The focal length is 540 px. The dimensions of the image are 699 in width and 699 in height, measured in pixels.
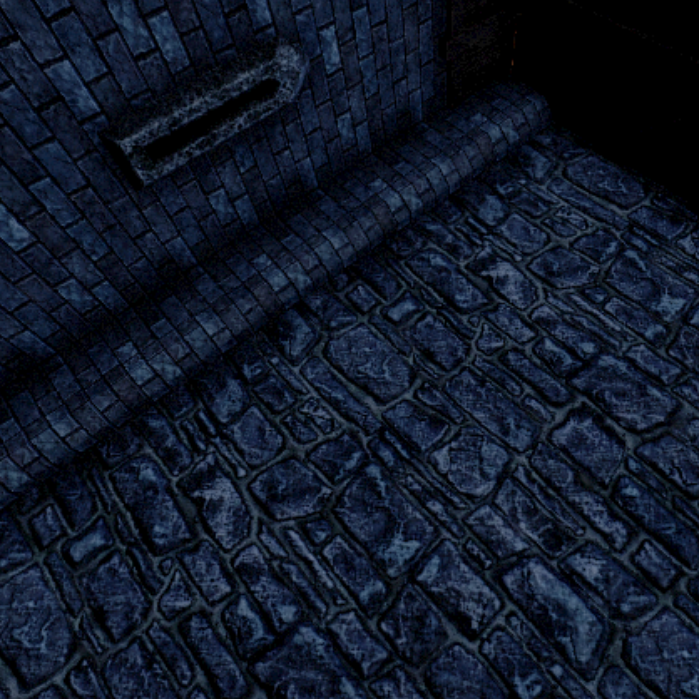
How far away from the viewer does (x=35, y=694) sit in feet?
13.6

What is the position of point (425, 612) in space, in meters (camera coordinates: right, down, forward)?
(0.59, 1.98, 3.90)

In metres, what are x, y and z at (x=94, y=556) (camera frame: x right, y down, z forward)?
(-2.05, 1.70, 4.60)

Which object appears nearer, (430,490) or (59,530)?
(430,490)

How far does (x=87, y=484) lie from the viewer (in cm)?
495

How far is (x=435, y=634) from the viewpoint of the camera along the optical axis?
3.81 m

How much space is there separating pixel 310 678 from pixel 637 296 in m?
4.40

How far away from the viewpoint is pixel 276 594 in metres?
4.17

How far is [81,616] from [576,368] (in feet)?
15.0

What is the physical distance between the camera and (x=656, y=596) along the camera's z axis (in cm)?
365

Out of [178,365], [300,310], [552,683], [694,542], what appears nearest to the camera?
[552,683]

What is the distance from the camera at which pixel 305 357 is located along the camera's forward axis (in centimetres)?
525

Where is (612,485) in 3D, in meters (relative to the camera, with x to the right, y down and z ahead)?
(2.17, 1.12, 4.11)

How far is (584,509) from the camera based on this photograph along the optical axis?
13.3 ft

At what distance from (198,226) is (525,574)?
4221 mm

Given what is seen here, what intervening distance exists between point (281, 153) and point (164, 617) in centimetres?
418

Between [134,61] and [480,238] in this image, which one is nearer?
[134,61]

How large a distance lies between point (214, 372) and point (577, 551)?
11.9ft

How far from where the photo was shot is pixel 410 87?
5.79 metres

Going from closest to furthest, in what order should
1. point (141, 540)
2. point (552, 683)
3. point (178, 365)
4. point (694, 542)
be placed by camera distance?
point (552, 683)
point (694, 542)
point (141, 540)
point (178, 365)

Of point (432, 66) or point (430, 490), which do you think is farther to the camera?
point (432, 66)

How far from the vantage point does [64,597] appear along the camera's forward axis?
176 inches

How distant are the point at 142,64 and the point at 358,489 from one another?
359 centimetres
